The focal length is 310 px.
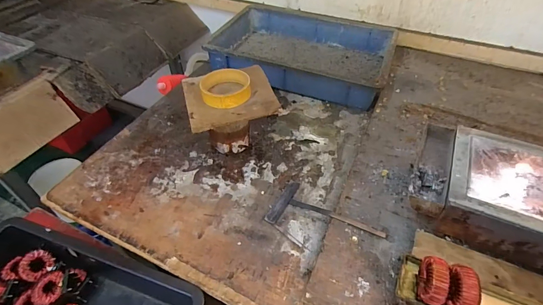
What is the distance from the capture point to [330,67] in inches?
31.33

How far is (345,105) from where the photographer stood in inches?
27.02

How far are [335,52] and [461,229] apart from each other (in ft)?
1.93

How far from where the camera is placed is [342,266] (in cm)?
42.1

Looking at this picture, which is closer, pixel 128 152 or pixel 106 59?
pixel 128 152

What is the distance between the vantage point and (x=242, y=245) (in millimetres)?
463

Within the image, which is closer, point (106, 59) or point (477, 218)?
point (477, 218)

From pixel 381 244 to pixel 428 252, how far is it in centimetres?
6.1

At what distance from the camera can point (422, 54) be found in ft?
2.76

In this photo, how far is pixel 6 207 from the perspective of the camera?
3.882ft

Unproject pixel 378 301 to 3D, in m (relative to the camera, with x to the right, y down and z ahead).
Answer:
(0.135, 0.188, 0.391)

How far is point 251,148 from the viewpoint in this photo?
60.2cm

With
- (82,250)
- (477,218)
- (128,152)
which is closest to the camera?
(477,218)

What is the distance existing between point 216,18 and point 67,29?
0.45 meters

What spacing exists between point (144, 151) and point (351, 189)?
39.5cm

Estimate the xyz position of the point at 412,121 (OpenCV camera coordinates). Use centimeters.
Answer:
(28.5, -6.3, 62.4)

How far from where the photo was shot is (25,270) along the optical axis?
45.8cm

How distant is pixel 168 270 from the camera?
1.424 feet

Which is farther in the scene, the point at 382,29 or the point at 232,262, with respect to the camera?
the point at 382,29

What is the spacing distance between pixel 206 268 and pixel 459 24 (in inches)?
33.21

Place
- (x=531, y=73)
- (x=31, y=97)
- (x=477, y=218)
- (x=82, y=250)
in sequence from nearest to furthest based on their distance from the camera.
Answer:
(x=477, y=218) < (x=82, y=250) < (x=31, y=97) < (x=531, y=73)

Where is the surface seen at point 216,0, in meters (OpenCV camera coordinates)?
(-0.181, -0.497, 0.995)

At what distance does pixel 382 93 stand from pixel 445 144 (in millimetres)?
227
